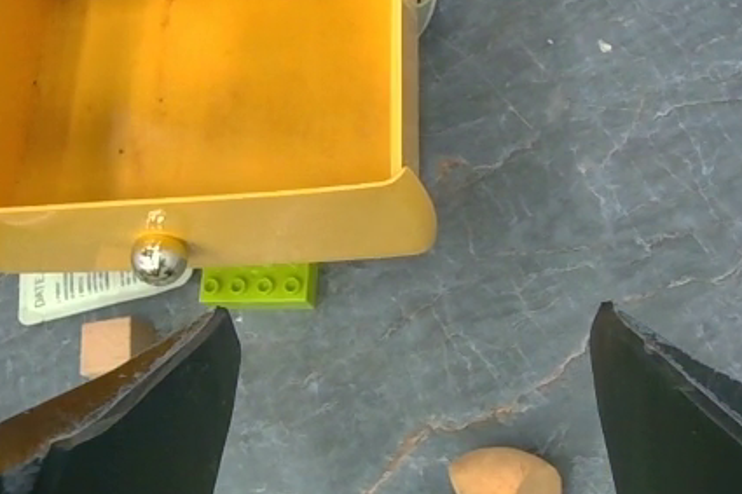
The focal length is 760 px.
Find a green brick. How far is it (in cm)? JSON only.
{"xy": [278, 287], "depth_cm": 42.5}
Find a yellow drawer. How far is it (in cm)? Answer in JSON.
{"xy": [194, 37], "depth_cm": 39.3}
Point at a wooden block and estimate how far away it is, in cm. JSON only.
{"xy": [503, 479], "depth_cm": 35.3}
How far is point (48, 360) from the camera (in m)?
0.451
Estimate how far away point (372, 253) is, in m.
0.331
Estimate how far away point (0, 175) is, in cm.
36.9
